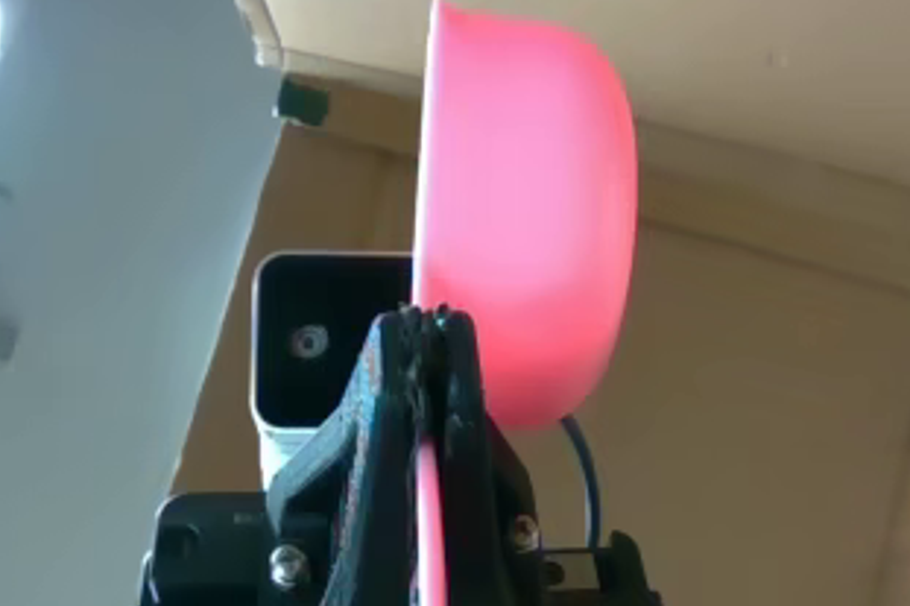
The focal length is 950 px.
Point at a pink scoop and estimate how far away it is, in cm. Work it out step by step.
Location: (531, 144)
Edges: (510, 426), (539, 26)
Size in pixels = sqrt((539 - 510)**2 + (426 - 26)**2) = 401 px
True size ~ 6.2 cm
Depth = focal length * true size / size in pixels = 950 * 6.2 / 401 = 14.7 cm
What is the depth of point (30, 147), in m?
2.457
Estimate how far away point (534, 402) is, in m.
0.147
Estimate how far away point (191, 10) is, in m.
2.463
